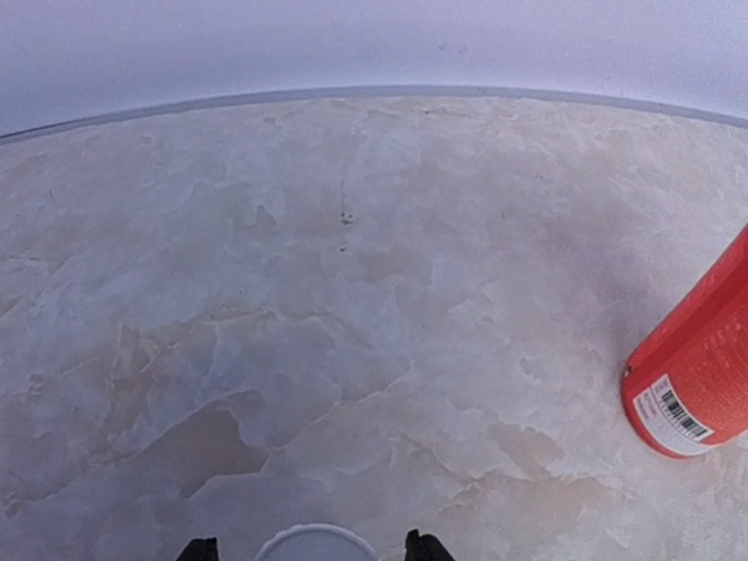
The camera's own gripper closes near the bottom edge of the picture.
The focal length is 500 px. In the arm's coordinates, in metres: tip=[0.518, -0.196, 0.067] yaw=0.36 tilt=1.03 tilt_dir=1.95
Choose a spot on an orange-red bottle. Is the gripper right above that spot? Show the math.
Orange-red bottle: at (688, 385)
Where the gripper would land: (313, 558)
Error right in the image ≈ 0.119 m
Error up in the image ≈ 0.038 m
Image right, in the arm's axes = (cos(yaw), sin(yaw)) = (cos(0.36), sin(0.36)) = (0.936, 0.352)
Image up, in the arm's axes = (-sin(yaw), cos(yaw)) = (-0.352, 0.936)
Move = error right × image right + error up × image up = 0.119 × (0.936, 0.352) + 0.038 × (-0.352, 0.936) = (0.098, 0.077) m
Target = tip + move = (0.518, -0.196) + (0.098, 0.077) = (0.616, -0.119) m
Distance to move = √(0.098² + 0.077²) = 0.125 m
Lined up (within 0.02 m)? 0.125 ≥ 0.02, so no
